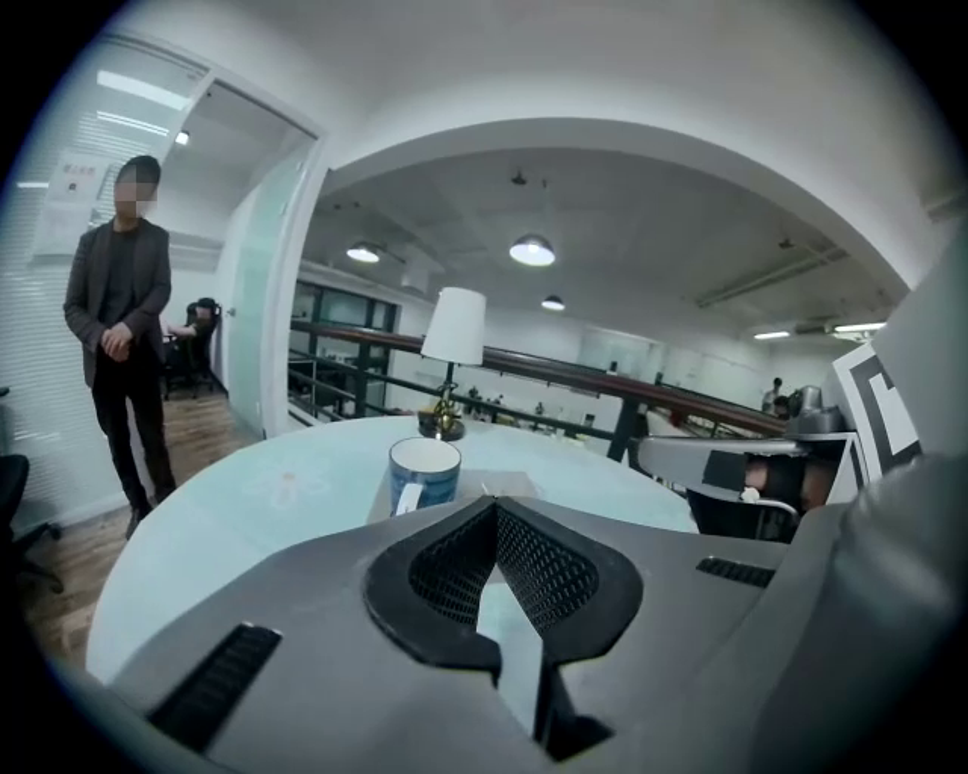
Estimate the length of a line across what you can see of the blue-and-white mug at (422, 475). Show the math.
True size ≈ 6.8 cm
Edge pixels: (389, 475), (459, 475)
Size in the image = 459 - 389 = 70 px
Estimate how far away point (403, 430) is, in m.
0.57
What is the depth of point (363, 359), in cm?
114.8
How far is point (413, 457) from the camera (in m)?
0.22
